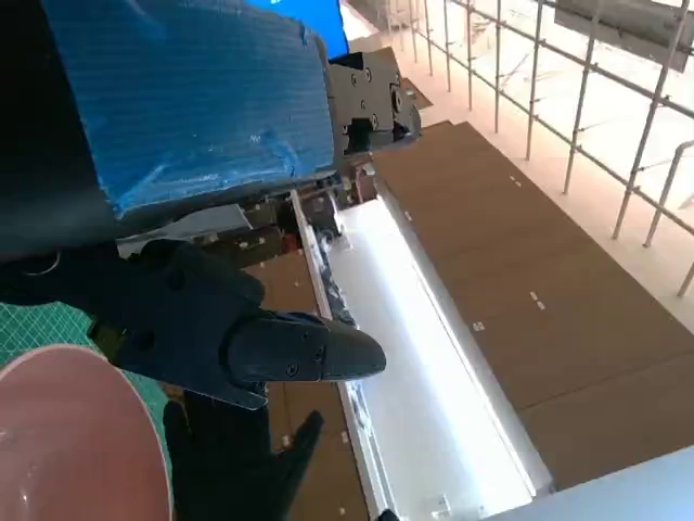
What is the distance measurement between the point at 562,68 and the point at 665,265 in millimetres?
1687

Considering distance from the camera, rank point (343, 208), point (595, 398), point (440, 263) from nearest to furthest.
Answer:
1. point (595, 398)
2. point (440, 263)
3. point (343, 208)

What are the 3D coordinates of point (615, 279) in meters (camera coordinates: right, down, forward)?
(1.272, 0.076, 1.988)

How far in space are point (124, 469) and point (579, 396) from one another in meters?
1.774

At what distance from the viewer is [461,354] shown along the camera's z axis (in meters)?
2.121

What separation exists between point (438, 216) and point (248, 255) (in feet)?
4.355

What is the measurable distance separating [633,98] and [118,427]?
328.6cm

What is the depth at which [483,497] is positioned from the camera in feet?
5.833

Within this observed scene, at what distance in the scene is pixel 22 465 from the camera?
307 millimetres

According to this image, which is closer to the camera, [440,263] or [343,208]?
[440,263]

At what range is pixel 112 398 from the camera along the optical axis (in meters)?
0.324

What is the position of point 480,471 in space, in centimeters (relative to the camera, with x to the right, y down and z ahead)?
(58.8, 90.4, 183.3)

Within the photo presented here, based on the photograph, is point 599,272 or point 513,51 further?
point 513,51

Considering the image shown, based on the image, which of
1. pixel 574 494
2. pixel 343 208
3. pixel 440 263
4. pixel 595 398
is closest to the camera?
pixel 574 494

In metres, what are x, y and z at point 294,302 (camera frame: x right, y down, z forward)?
(-0.305, 0.232, 2.541)

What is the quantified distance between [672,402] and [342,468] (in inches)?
50.78

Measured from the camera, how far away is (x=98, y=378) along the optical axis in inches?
12.15

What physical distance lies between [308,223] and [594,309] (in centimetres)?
207.1

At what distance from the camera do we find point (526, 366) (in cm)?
183.9

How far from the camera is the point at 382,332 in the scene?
251.7cm

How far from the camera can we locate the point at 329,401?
1.991 metres

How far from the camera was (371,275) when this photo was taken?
284.4 centimetres

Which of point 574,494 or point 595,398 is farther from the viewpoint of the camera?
point 595,398
